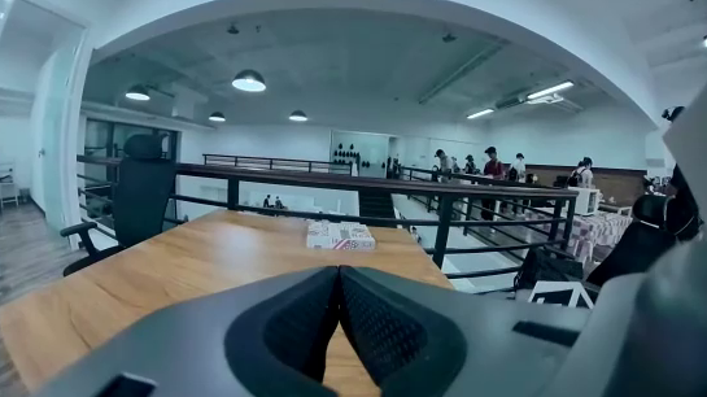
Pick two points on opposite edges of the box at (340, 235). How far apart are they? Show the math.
Physical size ≈ 25.6 cm
Endpoints: (306, 235), (371, 235)
Apparent size = 371 - 306 = 65 px
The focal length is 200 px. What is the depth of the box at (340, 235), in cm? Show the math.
Distance = focal length · physical size / apparent size = 200 · 25.6 / 65 = 78.8 cm
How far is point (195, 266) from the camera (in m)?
0.473
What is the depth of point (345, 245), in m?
0.705
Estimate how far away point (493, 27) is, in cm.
114.3
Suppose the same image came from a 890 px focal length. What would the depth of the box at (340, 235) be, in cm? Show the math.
Distance = focal length · physical size / apparent size = 890 · 25.6 / 65 = 350.5 cm
